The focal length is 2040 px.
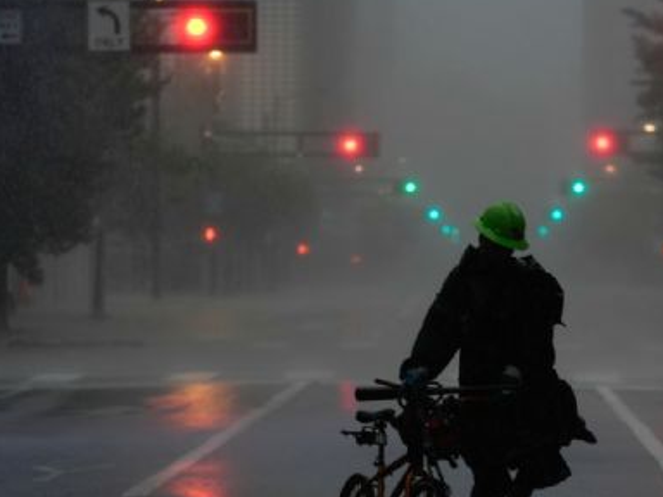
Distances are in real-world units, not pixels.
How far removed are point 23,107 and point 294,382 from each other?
17.9m

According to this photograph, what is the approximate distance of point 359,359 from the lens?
37.5 m

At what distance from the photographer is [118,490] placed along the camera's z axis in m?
14.8

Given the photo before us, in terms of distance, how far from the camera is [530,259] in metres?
9.92

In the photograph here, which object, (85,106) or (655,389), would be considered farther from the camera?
(85,106)

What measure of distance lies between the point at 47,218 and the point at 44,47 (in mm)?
7247

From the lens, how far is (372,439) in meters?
9.95

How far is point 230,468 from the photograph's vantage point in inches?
650

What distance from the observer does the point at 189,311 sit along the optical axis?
70.8 metres

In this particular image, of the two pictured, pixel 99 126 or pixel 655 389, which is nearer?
pixel 655 389

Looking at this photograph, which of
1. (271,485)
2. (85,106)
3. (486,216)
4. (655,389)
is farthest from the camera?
(85,106)

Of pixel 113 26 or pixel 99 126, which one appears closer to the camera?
pixel 113 26

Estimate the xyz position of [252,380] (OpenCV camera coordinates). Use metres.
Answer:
(-1.17, 1.96, 30.31)

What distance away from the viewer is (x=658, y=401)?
1001 inches

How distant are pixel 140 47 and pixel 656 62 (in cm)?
4101

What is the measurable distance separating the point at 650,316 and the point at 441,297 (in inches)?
2313

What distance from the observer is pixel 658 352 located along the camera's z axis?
135 feet

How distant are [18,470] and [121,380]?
560 inches

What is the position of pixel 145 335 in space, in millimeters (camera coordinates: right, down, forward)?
(-4527, 2130, 49955)

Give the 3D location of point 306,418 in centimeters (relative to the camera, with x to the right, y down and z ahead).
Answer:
(-27, 186, 2227)

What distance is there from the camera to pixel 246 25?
32649mm

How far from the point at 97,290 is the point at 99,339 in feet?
49.1

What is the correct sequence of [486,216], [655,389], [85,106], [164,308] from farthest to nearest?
[164,308], [85,106], [655,389], [486,216]
